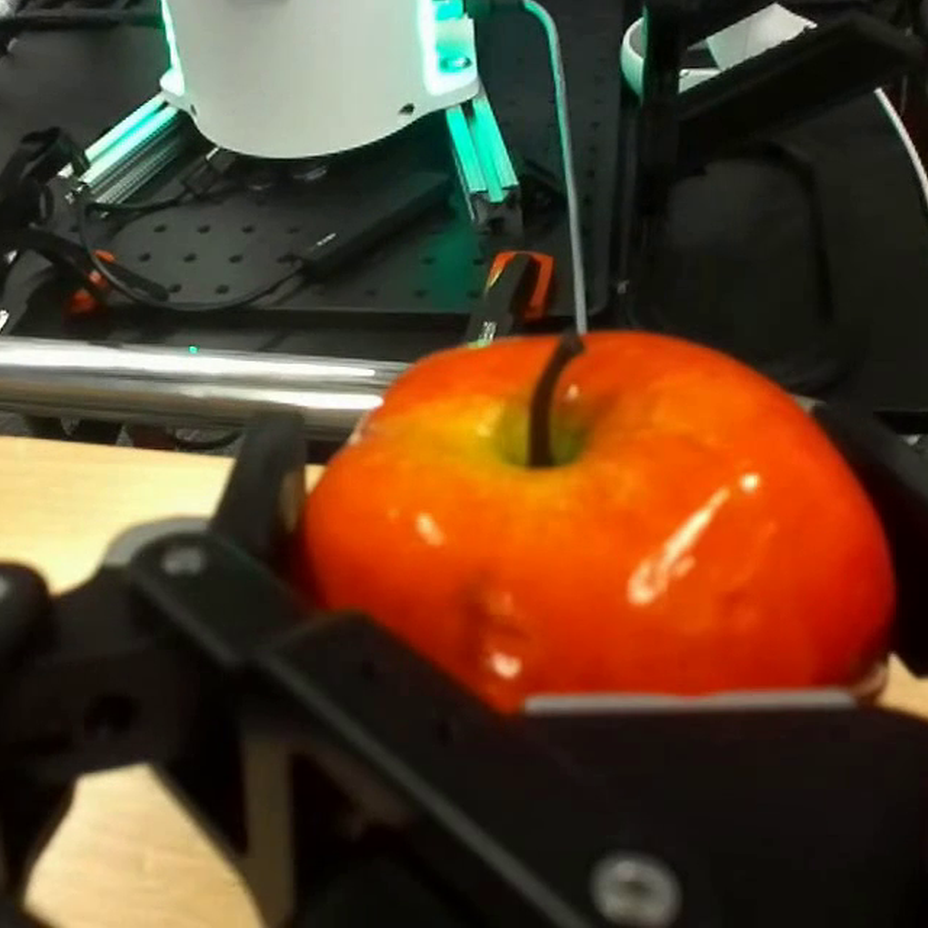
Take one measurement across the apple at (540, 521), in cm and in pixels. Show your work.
Physical size ≈ 7.0 cm
Endpoints: (306, 538), (867, 498)
Size in pixels = √((867 - 306)² + (538 - 498)²) = 562 px
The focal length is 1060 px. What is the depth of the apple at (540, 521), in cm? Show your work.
Depth = focal length · physical size / size in pixels = 1060 · 7.0 / 562 = 13.2 cm
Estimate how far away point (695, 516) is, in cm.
12.2
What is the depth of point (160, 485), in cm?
29.3
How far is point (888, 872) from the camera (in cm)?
7.6
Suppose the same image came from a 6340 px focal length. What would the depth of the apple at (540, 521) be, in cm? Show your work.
Depth = focal length · physical size / size in pixels = 6340 · 7.0 / 562 = 79.0 cm
